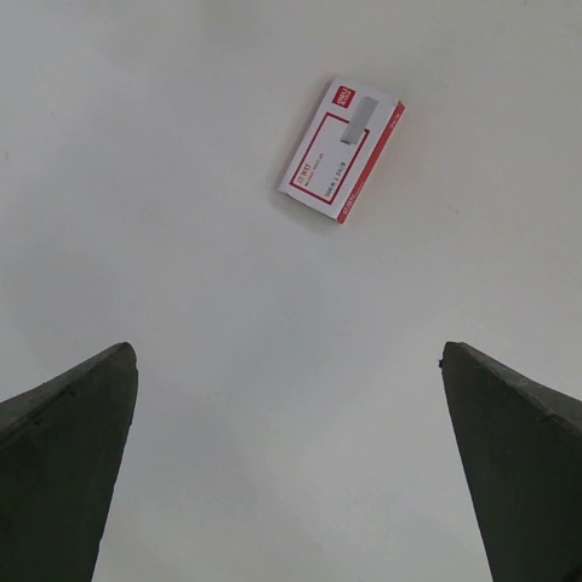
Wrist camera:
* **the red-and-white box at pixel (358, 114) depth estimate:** 27.1 cm
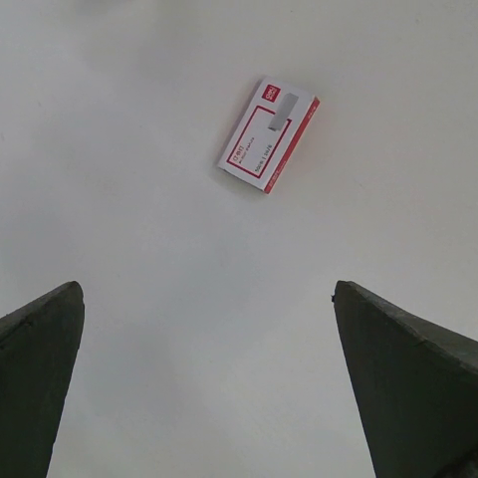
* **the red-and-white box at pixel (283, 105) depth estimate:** 28.2 cm
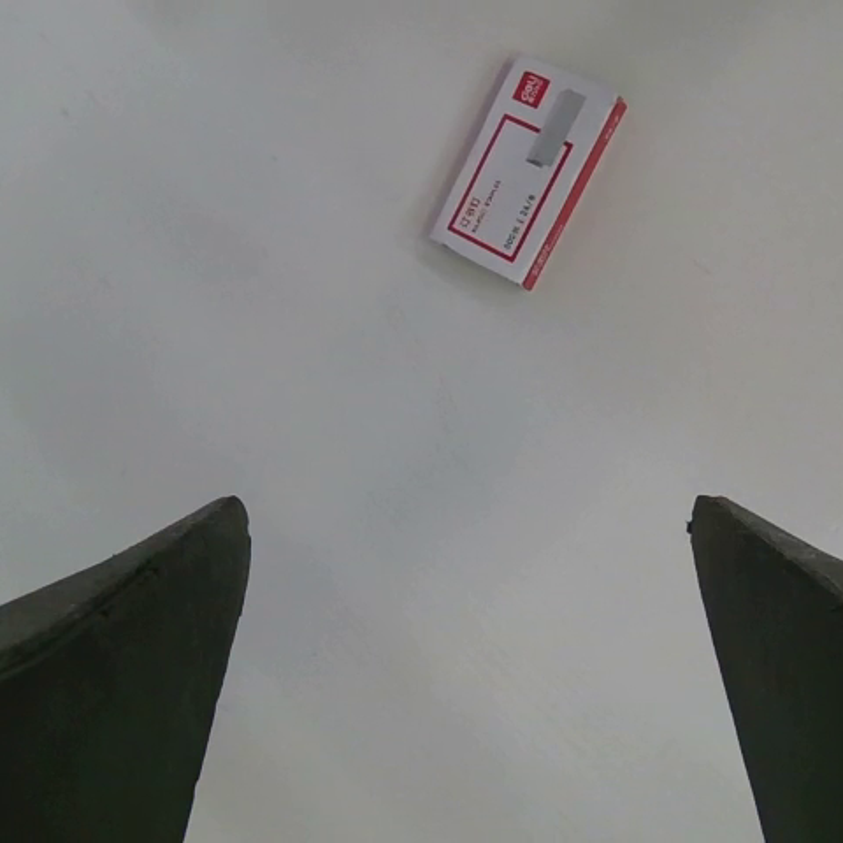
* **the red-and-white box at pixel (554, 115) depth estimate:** 24.9 cm
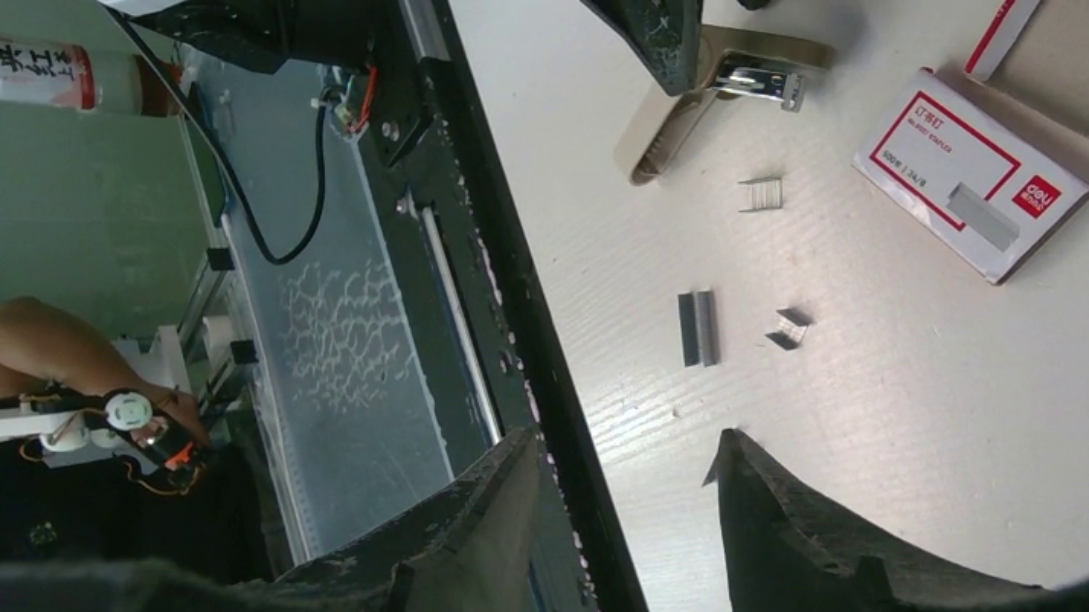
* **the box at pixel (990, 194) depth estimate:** 21.0 cm
